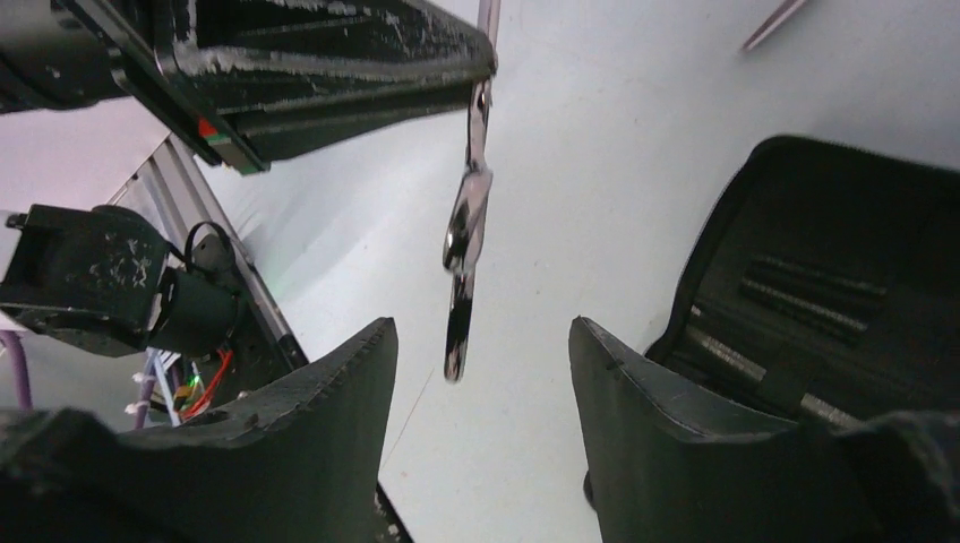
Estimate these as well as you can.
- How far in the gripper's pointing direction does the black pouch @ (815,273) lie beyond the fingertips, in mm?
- Looks like 61 mm.
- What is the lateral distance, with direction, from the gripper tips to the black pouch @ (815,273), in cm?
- Estimate: 15 cm to the right.
